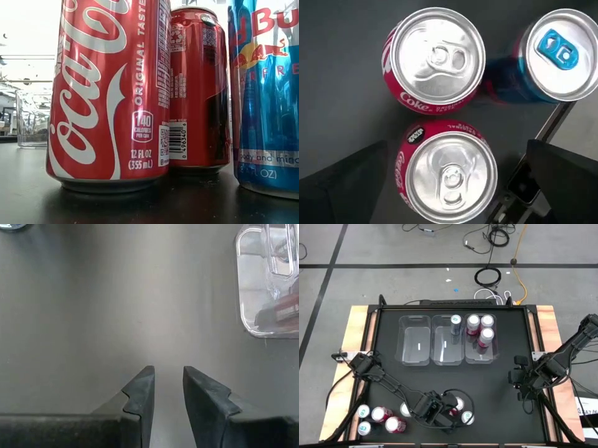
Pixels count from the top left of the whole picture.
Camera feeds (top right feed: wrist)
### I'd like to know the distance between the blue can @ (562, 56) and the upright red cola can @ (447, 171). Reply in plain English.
The segment joining the blue can @ (562, 56) and the upright red cola can @ (447, 171) has a length of 9.4 centimeters.

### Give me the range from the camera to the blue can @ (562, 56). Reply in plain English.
Along the camera's viewing axis, the blue can @ (562, 56) is 11.8 centimeters out.

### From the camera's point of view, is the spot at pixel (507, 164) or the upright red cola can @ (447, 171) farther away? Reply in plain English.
Out of the upright red cola can @ (447, 171) and the spot at pixel (507, 164), the one further from the camera is the spot at pixel (507, 164).

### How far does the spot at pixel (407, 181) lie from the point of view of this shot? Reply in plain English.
Seen from the camera, the spot at pixel (407, 181) lies at a depth of 11.5 centimeters.

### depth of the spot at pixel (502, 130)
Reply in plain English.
Relative to the camera, the spot at pixel (502, 130) sits at a depth of 23.8 centimeters.

